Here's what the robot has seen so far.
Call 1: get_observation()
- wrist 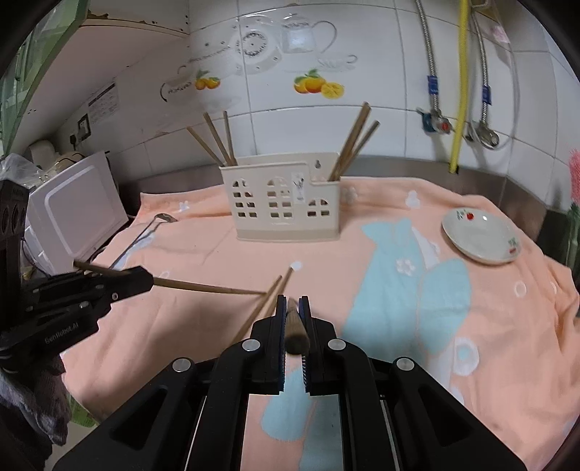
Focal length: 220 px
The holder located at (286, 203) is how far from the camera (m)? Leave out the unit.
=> 0.36
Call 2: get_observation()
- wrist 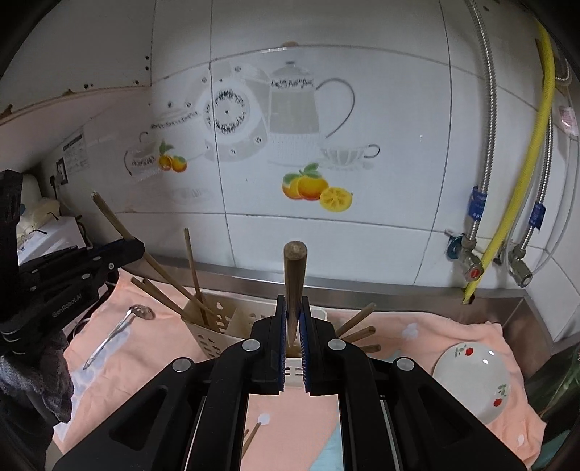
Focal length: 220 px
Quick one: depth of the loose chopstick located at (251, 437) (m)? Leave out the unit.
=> 0.24
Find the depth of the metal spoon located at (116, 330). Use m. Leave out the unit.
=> 0.37
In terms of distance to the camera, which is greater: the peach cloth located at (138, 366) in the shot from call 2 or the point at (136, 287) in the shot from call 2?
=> point at (136, 287) in the shot from call 2
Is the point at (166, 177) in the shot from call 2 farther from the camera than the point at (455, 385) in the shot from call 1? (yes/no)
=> Yes
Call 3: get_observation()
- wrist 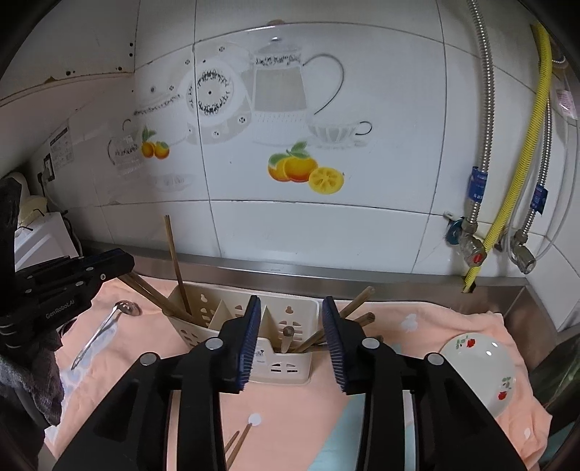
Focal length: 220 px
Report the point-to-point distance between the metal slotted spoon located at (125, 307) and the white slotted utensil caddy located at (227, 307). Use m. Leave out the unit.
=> 0.29
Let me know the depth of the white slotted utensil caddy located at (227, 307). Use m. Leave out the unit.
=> 0.30
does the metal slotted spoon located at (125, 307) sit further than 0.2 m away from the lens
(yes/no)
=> Yes
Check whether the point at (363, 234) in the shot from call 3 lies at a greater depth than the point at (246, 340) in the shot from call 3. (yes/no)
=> Yes
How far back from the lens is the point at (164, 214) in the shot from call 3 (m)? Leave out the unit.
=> 0.36
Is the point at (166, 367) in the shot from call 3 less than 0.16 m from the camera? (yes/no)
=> Yes
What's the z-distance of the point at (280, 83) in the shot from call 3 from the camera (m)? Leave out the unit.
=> 0.22
